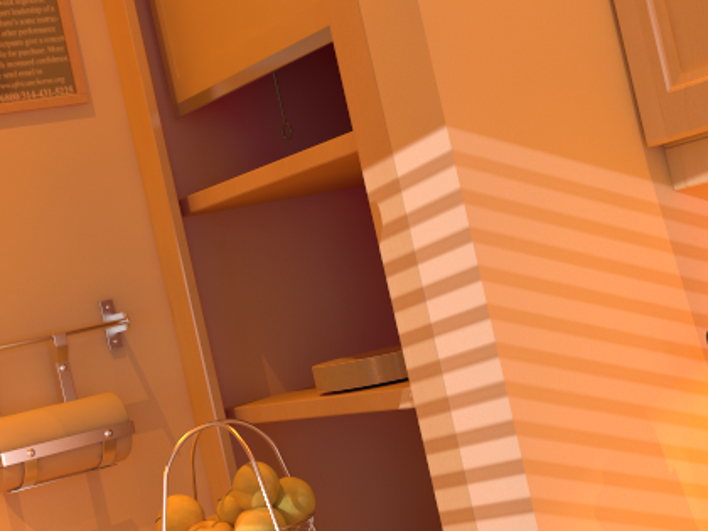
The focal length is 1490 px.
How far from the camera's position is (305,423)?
2.25 meters

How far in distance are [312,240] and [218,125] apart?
0.23 metres

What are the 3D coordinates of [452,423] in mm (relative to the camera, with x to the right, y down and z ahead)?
(107, 173, 1649)

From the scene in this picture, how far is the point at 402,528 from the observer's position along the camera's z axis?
7.60 feet

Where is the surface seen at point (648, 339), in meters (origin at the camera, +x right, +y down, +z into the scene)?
(0.32, 0.08, 1.69)

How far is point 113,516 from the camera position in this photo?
2.05 m

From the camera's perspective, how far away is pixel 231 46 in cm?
201

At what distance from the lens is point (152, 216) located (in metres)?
2.14

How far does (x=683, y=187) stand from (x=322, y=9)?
48cm

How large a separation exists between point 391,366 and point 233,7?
528mm

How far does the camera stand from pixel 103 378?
6.80 ft

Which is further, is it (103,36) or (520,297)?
(103,36)

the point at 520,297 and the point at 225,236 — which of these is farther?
the point at 225,236

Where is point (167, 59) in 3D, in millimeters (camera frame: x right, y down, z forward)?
(-271, -299, 2160)

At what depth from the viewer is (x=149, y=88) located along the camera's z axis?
2104 mm

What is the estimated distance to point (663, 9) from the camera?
167 centimetres

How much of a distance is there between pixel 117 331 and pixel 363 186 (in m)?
0.49

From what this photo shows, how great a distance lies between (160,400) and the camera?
6.95ft

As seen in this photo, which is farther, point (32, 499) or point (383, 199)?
point (32, 499)

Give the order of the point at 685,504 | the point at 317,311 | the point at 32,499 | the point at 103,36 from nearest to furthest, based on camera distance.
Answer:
the point at 685,504 < the point at 32,499 < the point at 103,36 < the point at 317,311

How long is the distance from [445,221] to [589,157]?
192 millimetres

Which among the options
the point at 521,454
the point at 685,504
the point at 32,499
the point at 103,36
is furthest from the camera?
the point at 103,36

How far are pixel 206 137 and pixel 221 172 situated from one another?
6 cm
